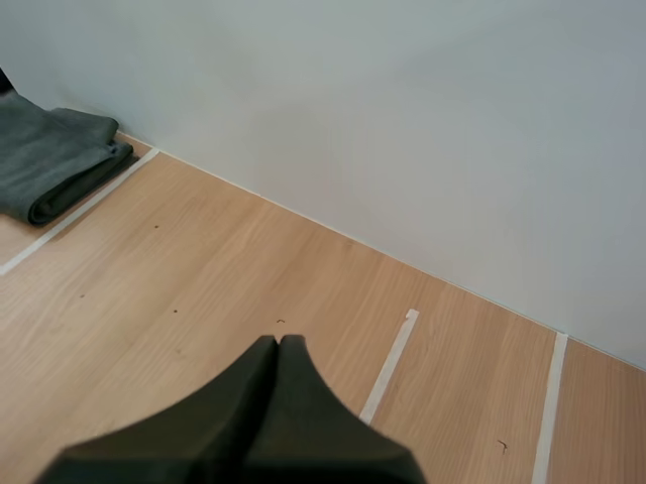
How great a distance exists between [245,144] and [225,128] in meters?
0.03

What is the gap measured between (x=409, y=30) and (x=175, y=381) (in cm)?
38.3

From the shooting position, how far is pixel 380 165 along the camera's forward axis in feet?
1.33

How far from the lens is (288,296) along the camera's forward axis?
18.13 inches

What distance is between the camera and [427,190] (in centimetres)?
39.6

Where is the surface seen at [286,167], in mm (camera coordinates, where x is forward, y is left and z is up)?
(482, 51, 96)

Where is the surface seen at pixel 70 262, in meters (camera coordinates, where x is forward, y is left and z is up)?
(0.470, 0.312, -0.021)

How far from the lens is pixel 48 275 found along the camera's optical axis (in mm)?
458

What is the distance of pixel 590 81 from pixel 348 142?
211 millimetres

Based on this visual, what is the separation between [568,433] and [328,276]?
0.30 metres

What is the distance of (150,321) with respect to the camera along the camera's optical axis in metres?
0.43

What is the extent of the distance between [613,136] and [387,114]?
6.84 inches

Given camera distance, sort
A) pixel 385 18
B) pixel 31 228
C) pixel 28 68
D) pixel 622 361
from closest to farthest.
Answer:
pixel 385 18 < pixel 622 361 < pixel 31 228 < pixel 28 68

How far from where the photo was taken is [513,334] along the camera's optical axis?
0.45 meters

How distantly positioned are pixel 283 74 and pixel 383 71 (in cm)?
10.6

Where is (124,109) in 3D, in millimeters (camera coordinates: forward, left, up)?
(567, 296, 199)

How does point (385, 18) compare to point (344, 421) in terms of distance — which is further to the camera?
point (385, 18)

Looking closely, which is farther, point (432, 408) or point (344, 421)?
point (432, 408)

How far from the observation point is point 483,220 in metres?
0.39

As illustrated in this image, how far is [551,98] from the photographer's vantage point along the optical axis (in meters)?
0.28

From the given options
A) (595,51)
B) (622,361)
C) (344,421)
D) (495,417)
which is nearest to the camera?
(344,421)

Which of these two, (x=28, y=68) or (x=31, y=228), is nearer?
(x=31, y=228)

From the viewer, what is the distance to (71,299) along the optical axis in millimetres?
441
